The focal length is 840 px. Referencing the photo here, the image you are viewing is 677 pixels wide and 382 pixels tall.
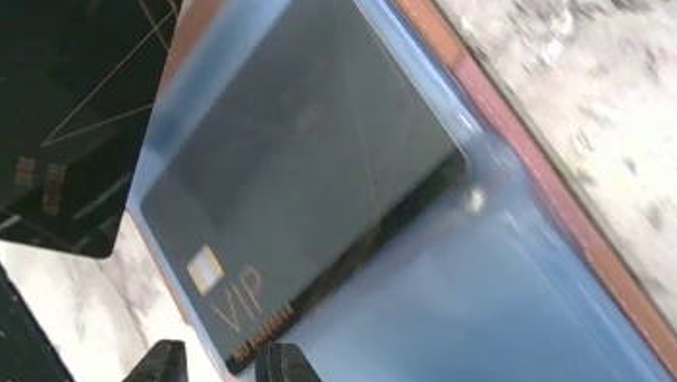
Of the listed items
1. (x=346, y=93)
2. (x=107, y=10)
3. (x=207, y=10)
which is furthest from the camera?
(x=207, y=10)

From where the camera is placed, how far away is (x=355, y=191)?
17.2cm

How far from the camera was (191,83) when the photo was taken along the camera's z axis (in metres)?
0.20

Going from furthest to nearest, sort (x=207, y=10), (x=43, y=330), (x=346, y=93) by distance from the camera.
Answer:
(x=43, y=330) > (x=207, y=10) > (x=346, y=93)

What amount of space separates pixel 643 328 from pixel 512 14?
6.0 centimetres

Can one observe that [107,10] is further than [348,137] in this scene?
No

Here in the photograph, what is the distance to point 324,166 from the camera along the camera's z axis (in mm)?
177

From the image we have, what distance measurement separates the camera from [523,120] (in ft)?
0.52

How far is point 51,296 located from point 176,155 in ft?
0.31

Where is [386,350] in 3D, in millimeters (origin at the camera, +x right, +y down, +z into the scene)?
(10, 33, 172)

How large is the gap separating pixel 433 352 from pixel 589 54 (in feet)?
0.20

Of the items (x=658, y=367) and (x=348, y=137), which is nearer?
(x=658, y=367)

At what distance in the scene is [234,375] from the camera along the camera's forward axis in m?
0.20

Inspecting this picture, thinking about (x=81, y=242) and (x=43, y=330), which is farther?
(x=43, y=330)

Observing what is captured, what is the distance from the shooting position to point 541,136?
0.515 ft

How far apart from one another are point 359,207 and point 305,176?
15mm

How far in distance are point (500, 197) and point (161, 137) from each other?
95 mm

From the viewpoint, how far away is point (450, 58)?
0.16m

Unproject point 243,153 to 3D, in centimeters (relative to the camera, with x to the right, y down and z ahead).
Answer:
(-2.2, -0.8, 19.2)

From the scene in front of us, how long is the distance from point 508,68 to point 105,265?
0.468 ft

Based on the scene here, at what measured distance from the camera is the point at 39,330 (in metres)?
0.28

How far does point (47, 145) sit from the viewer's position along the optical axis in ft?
0.52

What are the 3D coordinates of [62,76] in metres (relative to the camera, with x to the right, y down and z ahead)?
(-0.050, -0.021, 0.148)
